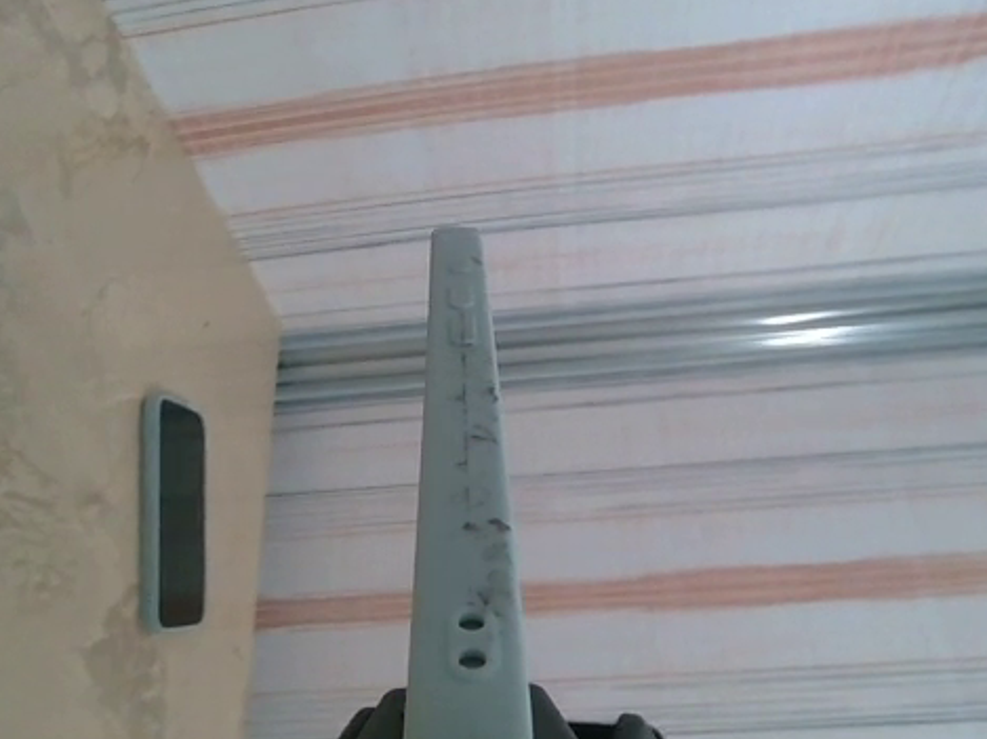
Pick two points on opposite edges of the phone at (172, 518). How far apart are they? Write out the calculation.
Real span ≈ 14.9 cm
Endpoints: (172, 396), (172, 628)
Span in the image = 628 - 396 = 232 px
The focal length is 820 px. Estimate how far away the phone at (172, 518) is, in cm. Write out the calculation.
Depth = focal length × real span / span in the image = 820 × 14.9 / 232 = 52.7 cm
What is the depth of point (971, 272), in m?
0.759
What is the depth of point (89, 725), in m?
0.434
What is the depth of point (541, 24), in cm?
53.3
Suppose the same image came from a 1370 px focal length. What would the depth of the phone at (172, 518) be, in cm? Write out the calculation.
Depth = focal length × real span / span in the image = 1370 × 14.9 / 232 = 88.0 cm
